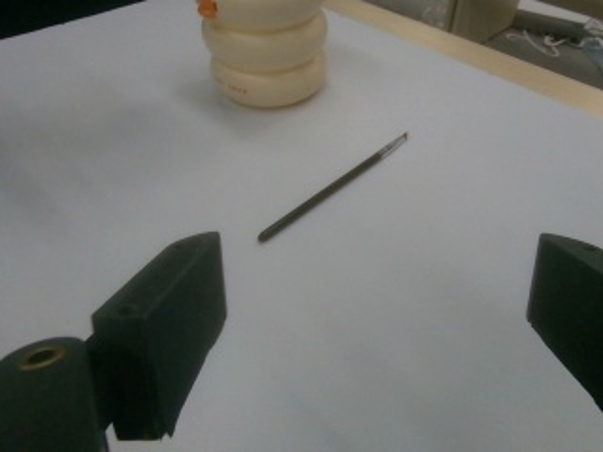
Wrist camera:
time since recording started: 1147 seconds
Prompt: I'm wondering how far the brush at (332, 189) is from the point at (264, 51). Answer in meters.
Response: 0.124

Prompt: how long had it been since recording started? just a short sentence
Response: it had been 1147 seconds since recording started.

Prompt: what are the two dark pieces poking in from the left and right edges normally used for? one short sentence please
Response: they're used for gripping and picking things up.

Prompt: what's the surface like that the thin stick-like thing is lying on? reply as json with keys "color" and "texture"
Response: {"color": "white", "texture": "smooth"}

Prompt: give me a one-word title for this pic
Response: poised

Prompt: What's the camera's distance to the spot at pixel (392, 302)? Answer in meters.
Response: 0.228

